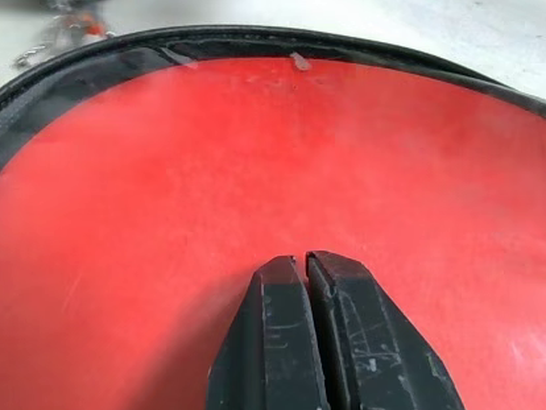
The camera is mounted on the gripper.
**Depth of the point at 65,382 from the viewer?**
8.7 centimeters

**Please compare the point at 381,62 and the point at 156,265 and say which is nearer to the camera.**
the point at 156,265

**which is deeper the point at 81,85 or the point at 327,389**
the point at 81,85

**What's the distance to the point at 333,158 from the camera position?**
12.9 centimeters

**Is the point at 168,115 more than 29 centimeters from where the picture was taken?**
nope

